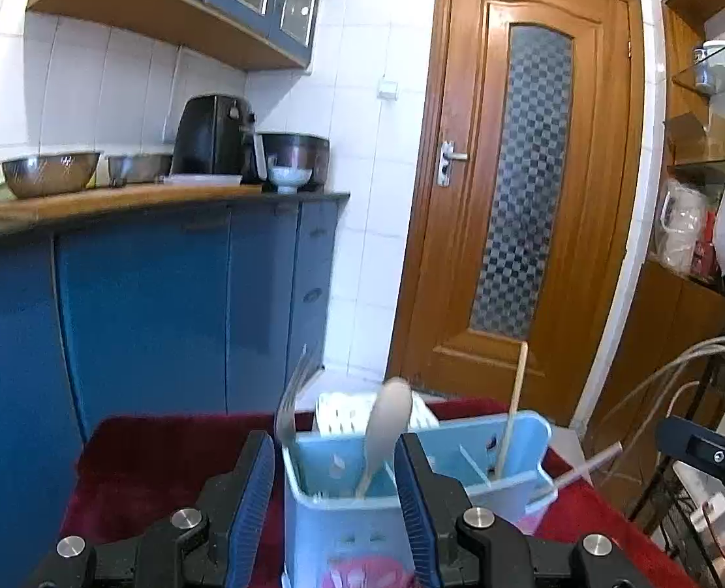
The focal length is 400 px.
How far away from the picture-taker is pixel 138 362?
65.5 cm

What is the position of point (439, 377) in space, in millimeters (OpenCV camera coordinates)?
(337, 359, 1693)

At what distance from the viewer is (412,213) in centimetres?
157.5

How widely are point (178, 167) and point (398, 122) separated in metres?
0.861

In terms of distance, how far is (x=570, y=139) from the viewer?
4.379 ft

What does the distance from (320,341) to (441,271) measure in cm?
59.7

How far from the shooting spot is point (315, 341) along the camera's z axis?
1.662 metres

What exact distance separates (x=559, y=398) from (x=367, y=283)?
98.8 centimetres

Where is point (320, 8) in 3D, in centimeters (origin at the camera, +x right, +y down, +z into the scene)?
(-16.0, -128.5, 144.3)

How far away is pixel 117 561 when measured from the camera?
5.5 cm

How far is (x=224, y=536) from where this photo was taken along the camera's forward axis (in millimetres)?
65

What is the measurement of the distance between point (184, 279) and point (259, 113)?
1.181 m

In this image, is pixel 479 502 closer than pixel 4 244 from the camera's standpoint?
Yes

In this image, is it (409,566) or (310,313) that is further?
(310,313)

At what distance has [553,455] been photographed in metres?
0.460

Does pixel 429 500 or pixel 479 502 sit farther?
pixel 479 502

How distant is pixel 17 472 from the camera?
0.377m

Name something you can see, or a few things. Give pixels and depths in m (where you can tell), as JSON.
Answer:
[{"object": "fork", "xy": [286, 420], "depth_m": 0.212}, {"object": "light-blue utensil caddy", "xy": [352, 535], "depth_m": 0.183}, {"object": "pale spoon", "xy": [385, 421], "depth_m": 0.234}, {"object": "chopstick", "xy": [512, 409]}, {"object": "wooden door", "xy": [523, 182], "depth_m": 1.437}, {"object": "black appliance", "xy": [213, 135], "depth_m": 1.063}]
